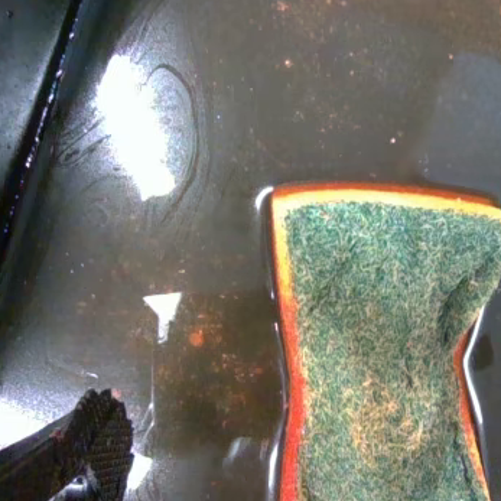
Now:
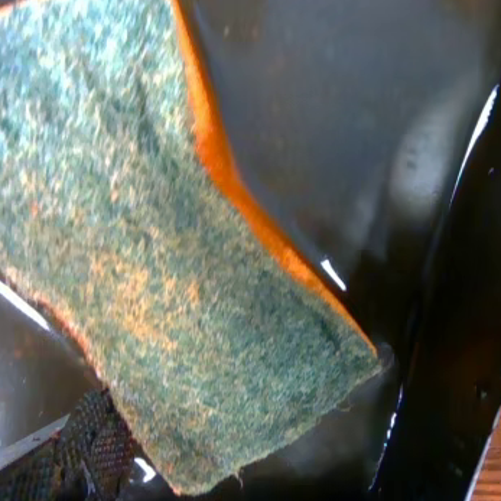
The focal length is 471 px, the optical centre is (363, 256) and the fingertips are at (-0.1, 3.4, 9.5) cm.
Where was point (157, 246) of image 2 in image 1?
[412, 391]
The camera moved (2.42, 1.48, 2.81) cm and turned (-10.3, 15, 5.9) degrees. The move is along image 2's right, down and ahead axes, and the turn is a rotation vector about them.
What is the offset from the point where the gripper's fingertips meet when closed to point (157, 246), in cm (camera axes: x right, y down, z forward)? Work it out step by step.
Same point in image 1: (412, 391)
Lens distortion: small
With the camera's turn undone = (412, 391) rotated by (10.3, -15, -5.9) degrees = (297, 304)
Parallax in x = 297 − 157 = 140 px
Pixels from centre = 297 − 363 = -66 px
Depth = (focal length × move right − pixels from centre × move ahead) ÷ parallax = (471 × 2.42 − (-66) × 2.81) ÷ 140 = (1139.82 − (-185.46)) ÷ 140 = 1325.28 ÷ 140 = 9.5 cm
Right of the camera = (x − centre x) × depth ÷ focal length = (157 − 363) × 9.5 ÷ 471 = -4.2 cm
Down from the camera = (y − centre y) × depth ÷ focal length = (246 − 256) × 9.5 ÷ 471 = -0.2 cm
Offset = (right, down, depth) − fingertips = (-4.2, -0.2, 9.5) − (-0.1, 3.4, 9.5) = (-4.1, -3.6, 0.0) cm
Between the fingers? no
